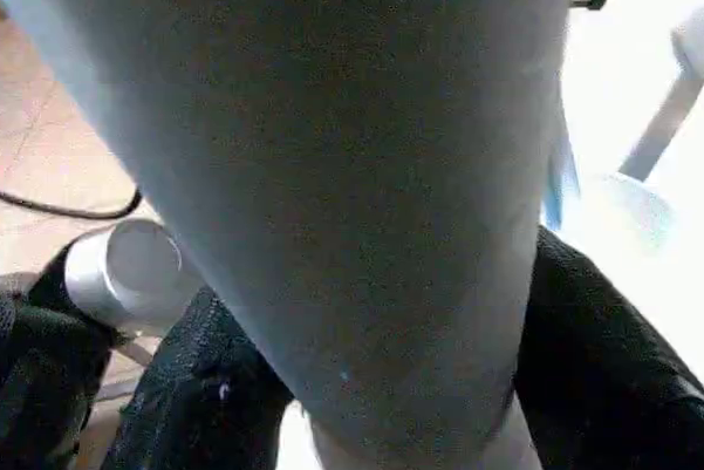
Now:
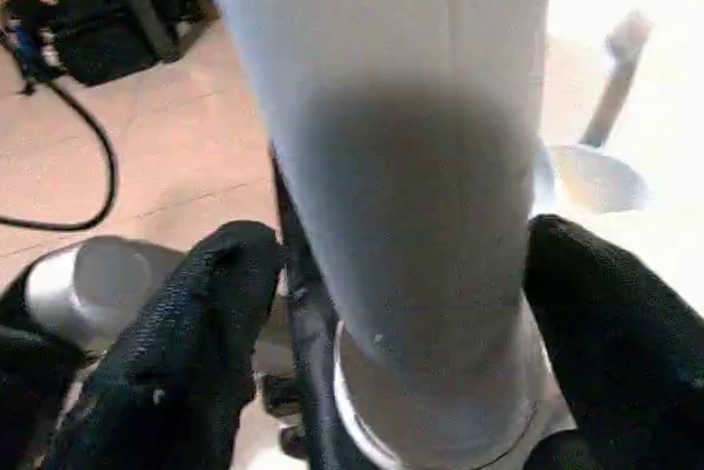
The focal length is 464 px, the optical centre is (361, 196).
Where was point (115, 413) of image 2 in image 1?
on the gripper
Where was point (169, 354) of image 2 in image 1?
on the gripper
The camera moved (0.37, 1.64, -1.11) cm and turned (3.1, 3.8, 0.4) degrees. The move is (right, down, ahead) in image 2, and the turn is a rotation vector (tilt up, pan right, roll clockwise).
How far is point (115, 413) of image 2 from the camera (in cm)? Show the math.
Same point in image 1: it moves with the camera, so can't triangulate
Estimated depth ≈ 5.5 cm
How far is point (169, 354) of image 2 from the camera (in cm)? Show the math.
Same point in image 1: it moves with the camera, so can't triangulate
Estimated depth ≈ 6.2 cm
